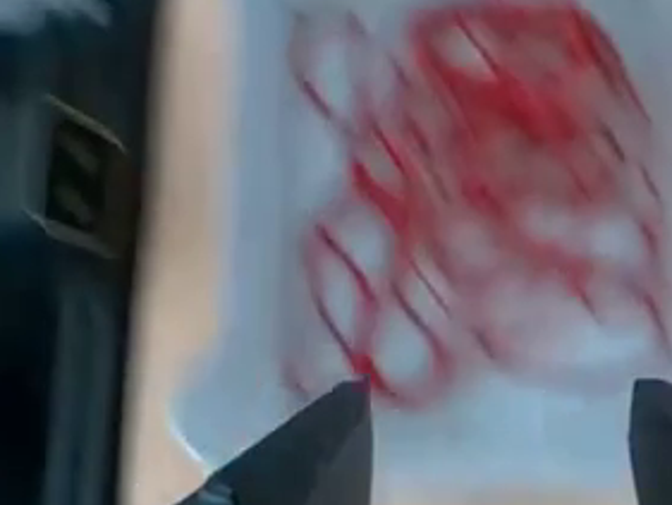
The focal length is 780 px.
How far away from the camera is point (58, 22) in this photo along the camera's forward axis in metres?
0.296

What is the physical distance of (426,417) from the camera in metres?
0.255

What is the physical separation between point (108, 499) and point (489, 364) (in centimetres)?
14.3

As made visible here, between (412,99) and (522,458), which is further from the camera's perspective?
(412,99)

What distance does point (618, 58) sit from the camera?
261 millimetres

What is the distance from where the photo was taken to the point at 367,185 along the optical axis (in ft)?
0.911

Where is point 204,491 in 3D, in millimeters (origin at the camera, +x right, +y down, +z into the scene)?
(-12, 22, 73)

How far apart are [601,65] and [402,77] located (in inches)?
2.74

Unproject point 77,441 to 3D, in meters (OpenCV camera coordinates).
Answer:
(-0.092, 0.068, 0.290)

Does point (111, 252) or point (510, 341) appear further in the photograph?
point (111, 252)

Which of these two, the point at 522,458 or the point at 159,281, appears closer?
the point at 522,458

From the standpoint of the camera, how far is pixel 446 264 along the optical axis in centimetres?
26.4

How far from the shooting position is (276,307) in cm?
26.6

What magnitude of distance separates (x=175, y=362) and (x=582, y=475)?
0.489ft

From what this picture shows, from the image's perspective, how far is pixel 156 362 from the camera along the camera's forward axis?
293 mm

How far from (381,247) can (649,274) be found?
91 mm

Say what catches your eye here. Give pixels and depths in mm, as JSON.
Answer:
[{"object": "whitish basket", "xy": [453, 216], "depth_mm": 266}]

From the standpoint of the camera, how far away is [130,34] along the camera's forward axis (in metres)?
0.323
